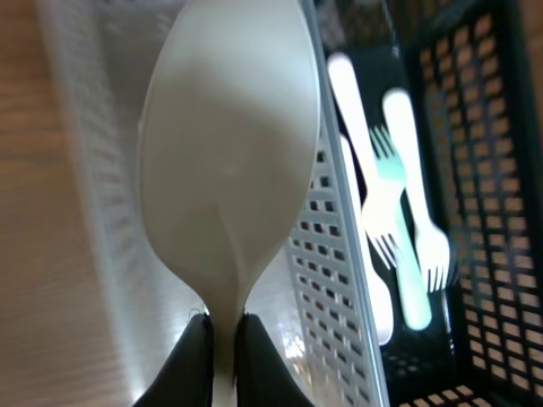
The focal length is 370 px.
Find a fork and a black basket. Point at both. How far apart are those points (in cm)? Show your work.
Fork: pixel (389, 164), depth: about 27.9 cm
Black basket: pixel (490, 357), depth: about 26.8 cm
Gap in the image plane: about 16.0 cm
Depth gap = 27.9 - 26.8 = 1.1 cm
Total distance = sqrt(gap in the image plane^2 + depth gap^2) = sqrt(16.0^2 + 1.1^2) = 16.0 cm
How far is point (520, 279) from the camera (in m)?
0.236
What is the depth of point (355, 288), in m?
0.188
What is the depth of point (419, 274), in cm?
28.5
